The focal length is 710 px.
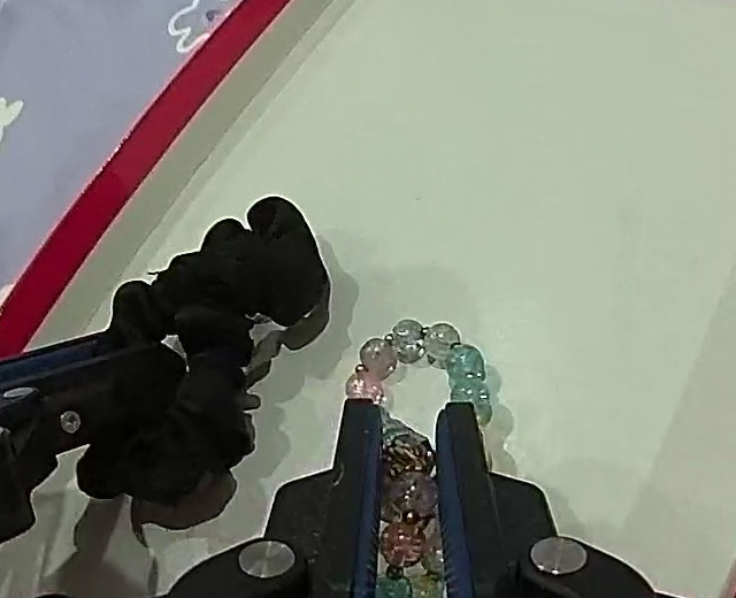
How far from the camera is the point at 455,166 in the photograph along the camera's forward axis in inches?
7.27

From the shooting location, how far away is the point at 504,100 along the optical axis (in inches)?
7.44

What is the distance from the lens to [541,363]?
0.145 m

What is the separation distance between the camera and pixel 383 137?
0.672ft

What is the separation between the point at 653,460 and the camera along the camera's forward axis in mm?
123

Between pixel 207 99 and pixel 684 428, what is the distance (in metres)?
0.191

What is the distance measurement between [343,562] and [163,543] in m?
0.101

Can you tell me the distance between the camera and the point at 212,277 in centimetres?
17.2

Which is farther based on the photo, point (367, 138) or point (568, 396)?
point (367, 138)

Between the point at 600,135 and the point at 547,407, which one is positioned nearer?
the point at 547,407

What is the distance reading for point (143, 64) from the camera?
28.5 centimetres

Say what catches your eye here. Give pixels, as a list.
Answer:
- bead bracelet (429,347)

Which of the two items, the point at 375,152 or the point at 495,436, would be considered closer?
the point at 495,436

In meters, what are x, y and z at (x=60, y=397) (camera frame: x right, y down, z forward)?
(-0.066, 0.022, 0.142)

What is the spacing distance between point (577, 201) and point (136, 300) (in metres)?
0.115

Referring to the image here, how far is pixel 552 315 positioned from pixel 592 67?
0.249 ft

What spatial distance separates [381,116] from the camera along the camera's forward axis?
0.210 metres

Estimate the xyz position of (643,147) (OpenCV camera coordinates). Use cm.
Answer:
(6.7, -3.6, 16.0)
